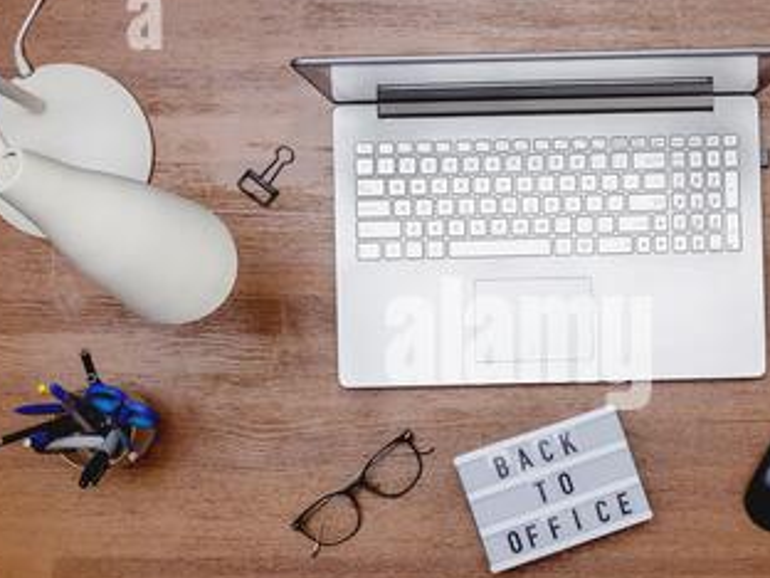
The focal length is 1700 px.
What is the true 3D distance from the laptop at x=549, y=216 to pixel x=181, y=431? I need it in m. 0.371
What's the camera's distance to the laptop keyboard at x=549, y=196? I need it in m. 1.461
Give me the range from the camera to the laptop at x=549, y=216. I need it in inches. 57.6
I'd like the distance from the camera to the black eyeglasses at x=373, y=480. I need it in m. 1.486
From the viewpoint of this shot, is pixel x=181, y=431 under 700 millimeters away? nope
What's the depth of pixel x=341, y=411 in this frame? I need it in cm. 148.6
